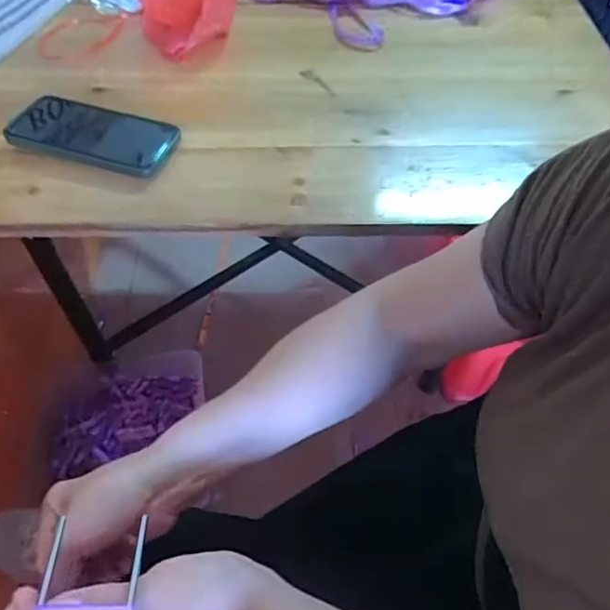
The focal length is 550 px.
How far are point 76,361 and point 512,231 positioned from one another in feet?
3.511

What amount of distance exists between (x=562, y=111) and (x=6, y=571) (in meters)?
0.994

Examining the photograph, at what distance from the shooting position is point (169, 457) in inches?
15.63

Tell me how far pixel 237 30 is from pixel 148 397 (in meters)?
0.721

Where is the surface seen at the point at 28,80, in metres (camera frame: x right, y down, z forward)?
(-0.323, -0.262, 0.620)

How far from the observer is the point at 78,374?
1.181 m

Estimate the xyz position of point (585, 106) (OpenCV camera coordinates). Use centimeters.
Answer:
(32.3, -22.9, 62.2)

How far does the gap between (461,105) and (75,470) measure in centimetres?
85.5

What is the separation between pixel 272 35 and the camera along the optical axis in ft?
2.244

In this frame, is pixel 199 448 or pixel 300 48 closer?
pixel 199 448

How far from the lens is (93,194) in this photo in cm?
51.8

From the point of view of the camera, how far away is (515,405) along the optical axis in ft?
1.087

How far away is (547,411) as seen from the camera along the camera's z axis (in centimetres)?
30.2

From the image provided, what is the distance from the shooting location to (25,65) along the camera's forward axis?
63.7 cm

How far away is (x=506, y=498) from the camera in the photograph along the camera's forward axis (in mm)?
338

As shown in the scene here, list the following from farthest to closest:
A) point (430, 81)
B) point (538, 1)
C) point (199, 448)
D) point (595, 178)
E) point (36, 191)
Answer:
1. point (538, 1)
2. point (430, 81)
3. point (36, 191)
4. point (199, 448)
5. point (595, 178)

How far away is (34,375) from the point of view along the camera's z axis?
3.601ft

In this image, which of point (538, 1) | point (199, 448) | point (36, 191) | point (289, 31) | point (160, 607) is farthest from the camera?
point (538, 1)

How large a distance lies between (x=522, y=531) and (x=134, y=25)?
0.704m

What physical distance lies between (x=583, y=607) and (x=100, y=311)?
1.266m

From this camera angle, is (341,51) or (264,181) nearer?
(264,181)

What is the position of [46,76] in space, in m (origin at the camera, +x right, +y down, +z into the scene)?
(-0.304, -0.269, 0.626)
